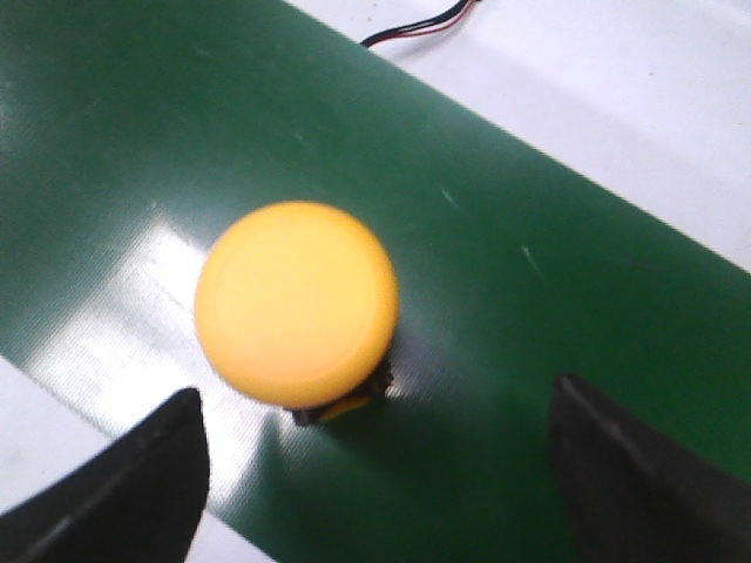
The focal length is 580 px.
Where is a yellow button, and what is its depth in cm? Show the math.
Location: (298, 293)
Edges: (259, 399), (335, 209)
Apparent size = sqrt((335 - 259)^2 + (399 - 209)^2) = 205 px
Actual size: about 3.9 cm
Distance = focal length * actual size / apparent size = 580 * 3.9 / 205 = 11.0 cm
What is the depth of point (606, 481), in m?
0.09
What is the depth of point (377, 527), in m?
0.17
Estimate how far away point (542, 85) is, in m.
0.28
